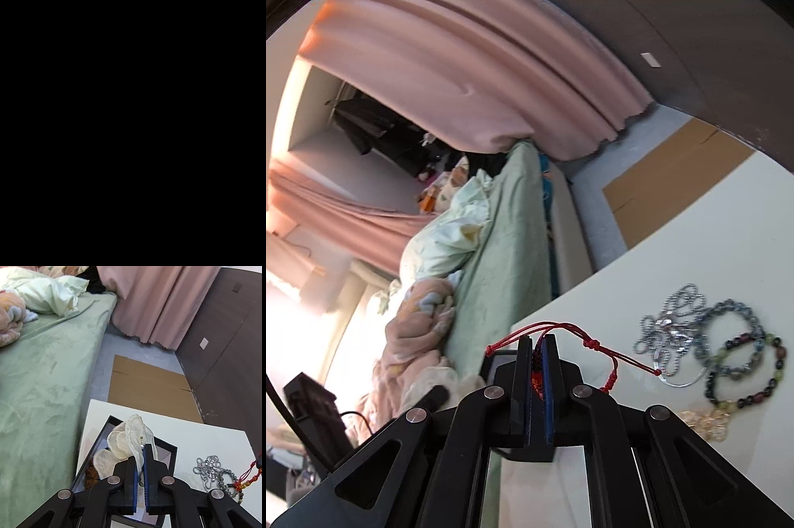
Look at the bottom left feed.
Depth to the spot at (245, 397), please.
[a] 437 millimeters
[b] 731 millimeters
[b] 731 millimeters
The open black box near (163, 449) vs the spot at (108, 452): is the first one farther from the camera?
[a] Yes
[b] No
[a] Yes
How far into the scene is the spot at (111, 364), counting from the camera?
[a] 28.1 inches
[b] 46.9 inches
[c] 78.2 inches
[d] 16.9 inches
[b] 46.9 inches
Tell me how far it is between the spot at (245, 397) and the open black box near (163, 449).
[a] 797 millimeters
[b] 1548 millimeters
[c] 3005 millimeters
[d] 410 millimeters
[a] 797 millimeters
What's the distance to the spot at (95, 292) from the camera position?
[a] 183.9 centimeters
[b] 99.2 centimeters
[b] 99.2 centimeters
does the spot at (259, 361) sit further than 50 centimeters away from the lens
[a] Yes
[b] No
[a] Yes
